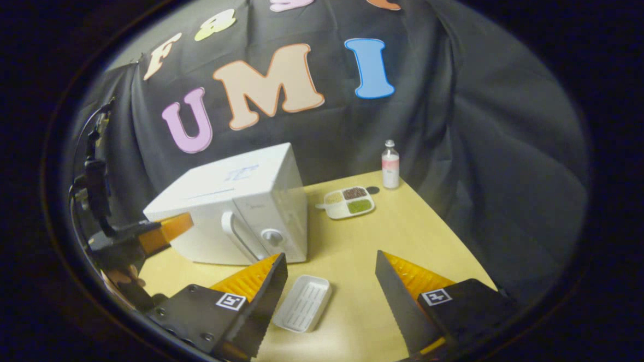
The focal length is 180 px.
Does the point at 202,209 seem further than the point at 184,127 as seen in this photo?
No

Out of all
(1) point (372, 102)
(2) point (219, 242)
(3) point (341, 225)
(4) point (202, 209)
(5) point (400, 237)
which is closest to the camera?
(4) point (202, 209)

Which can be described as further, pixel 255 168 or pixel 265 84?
pixel 265 84

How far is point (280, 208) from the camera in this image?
0.982 feet

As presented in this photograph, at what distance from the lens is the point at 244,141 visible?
59.8cm

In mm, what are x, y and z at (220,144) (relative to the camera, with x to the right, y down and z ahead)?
(-400, -162, 592)

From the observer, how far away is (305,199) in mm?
569

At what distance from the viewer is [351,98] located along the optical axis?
0.55 m

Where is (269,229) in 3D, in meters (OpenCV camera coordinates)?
(-0.101, 0.105, 0.314)

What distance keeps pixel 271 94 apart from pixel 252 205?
448 millimetres

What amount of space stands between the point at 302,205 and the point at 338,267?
0.728 feet

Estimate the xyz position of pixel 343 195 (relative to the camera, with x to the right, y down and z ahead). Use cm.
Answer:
(7.3, 5.6, 60.1)

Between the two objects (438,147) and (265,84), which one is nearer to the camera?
(265,84)

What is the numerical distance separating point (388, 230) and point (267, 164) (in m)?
0.36

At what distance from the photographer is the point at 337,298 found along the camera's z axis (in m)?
0.28

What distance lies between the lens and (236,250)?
344mm

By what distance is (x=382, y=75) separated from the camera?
0.50m

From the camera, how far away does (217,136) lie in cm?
57.3

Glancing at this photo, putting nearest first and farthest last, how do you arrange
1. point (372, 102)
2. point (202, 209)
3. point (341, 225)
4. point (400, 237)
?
point (202, 209) < point (400, 237) < point (341, 225) < point (372, 102)

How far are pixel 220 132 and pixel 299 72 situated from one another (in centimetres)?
38.1

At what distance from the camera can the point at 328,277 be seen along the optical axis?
0.34 meters

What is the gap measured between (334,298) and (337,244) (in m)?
0.17

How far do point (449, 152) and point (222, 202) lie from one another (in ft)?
3.04
